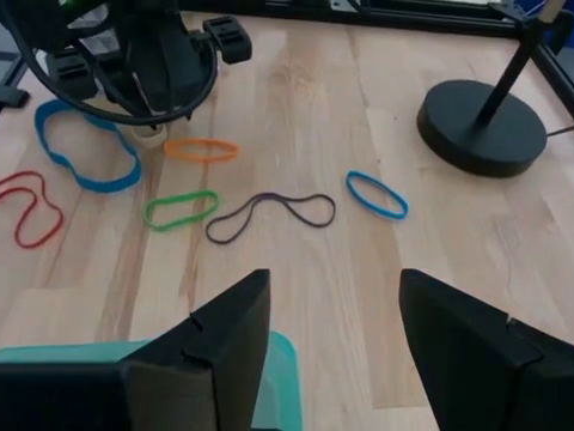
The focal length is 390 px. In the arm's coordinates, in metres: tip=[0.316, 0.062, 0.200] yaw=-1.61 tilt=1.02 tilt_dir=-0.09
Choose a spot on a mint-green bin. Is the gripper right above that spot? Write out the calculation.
Mint-green bin: pixel (279, 407)
Going straight down, the gripper lands at: (288, 422)
Offset right in the image ≈ -0.007 m
Offset up in the image ≈ 0.009 m
Image right, in the arm's axes = (cos(yaw), sin(yaw)) = (cos(-1.61), sin(-1.61)) = (-0.039, -0.999)
Image up, in the arm's axes = (-sin(yaw), cos(yaw)) = (0.999, -0.039)
Move = offset right × image right + offset up × image up = -0.007 × (-0.039, -0.999) + 0.009 × (0.999, -0.039) = (0.009, 0.007) m
New position = tip + move = (0.316, 0.062) + (0.009, 0.007) = (0.325, 0.069) m
Length of the move = √(0.009² + 0.007²) = 0.011 m
Lined up (within 0.02 m)? 0.011 < 0.02, so yes
